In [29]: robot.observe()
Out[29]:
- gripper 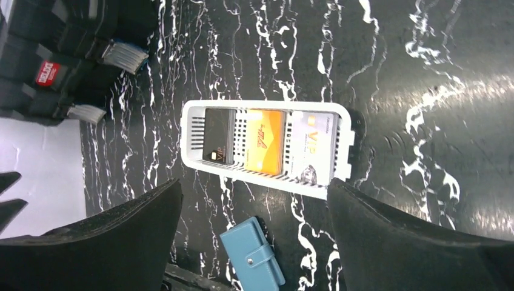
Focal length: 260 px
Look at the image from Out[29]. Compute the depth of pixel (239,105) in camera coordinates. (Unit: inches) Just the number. 14.3
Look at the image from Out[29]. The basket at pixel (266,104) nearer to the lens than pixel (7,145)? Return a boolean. true
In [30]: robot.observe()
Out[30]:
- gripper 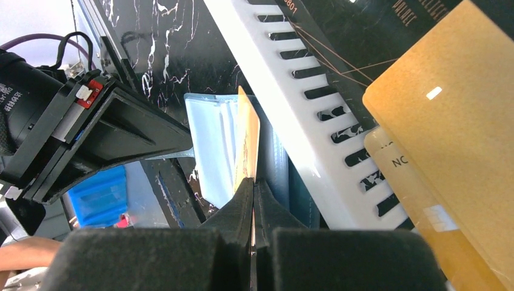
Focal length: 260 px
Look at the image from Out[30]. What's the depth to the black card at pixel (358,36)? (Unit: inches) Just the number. 3.6
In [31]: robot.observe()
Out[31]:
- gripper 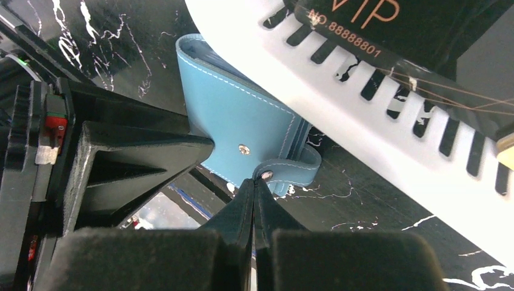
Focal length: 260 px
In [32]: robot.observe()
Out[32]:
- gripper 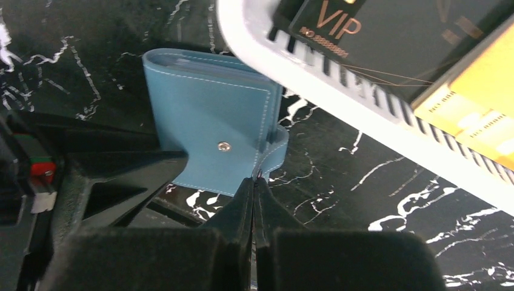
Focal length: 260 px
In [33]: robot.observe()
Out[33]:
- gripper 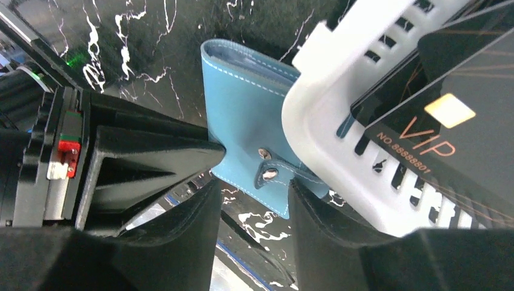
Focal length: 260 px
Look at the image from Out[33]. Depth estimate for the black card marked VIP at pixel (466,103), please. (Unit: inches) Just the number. 2.9
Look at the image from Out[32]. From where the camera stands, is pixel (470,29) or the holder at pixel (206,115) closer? pixel (470,29)
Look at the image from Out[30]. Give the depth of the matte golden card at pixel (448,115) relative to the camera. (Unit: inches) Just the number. 2.8
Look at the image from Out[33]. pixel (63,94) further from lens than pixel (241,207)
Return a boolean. false
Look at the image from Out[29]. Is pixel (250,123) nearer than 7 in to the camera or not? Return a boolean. false
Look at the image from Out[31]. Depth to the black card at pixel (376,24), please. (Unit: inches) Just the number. 2.9
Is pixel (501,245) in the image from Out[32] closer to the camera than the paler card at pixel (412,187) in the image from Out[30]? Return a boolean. false
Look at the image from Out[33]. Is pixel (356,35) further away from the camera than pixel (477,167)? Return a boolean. false
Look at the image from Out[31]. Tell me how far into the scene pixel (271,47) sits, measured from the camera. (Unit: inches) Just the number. 3.1
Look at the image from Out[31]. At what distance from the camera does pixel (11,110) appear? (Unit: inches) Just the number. 11.2
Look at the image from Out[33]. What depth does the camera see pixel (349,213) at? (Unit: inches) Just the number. 6.6
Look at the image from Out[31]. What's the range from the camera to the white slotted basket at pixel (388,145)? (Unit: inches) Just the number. 2.9
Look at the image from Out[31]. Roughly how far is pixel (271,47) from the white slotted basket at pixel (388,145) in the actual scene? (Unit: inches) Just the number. 1.8
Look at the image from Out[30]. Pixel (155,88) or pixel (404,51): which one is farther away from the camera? pixel (155,88)
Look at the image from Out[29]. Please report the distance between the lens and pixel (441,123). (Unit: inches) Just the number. 10.2
